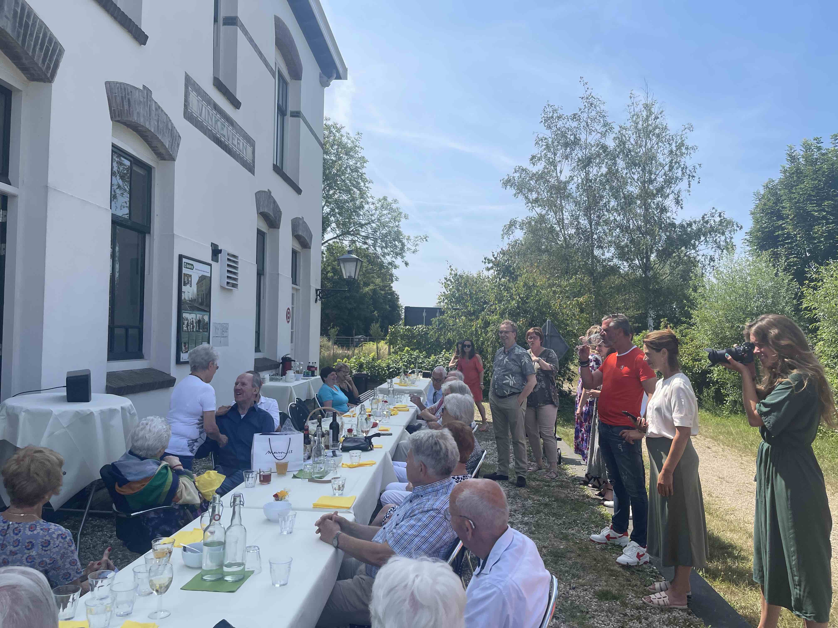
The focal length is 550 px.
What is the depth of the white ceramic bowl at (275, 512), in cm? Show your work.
Endpoints: (262, 508), (291, 508)
Actual size ≈ 14.7 cm
Apparent size = 291 − 262 = 29 px
Distance from the camera = focal length × actual size / apparent size = 550 × 14.7 / 29 = 278.8 cm
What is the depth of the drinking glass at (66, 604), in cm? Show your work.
Endpoints: (67, 584), (67, 620)
Actual size ≈ 11.6 cm
Apparent size = 620 − 584 = 36 px
Distance from the camera = focal length × actual size / apparent size = 550 × 11.6 / 36 = 177.2 cm
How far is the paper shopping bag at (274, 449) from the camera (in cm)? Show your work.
Endpoints: (251, 452), (303, 452)
Actual size ≈ 35.5 cm
Apparent size = 303 − 251 = 52 px
Distance from the camera = focal length × actual size / apparent size = 550 × 35.5 / 52 = 375.5 cm
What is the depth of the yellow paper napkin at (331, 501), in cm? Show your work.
Endpoints: (313, 502), (354, 502)
Actual size ≈ 23.2 cm
Apparent size = 354 − 313 = 41 px
Distance from the camera = focal length × actual size / apparent size = 550 × 23.2 / 41 = 311.2 cm
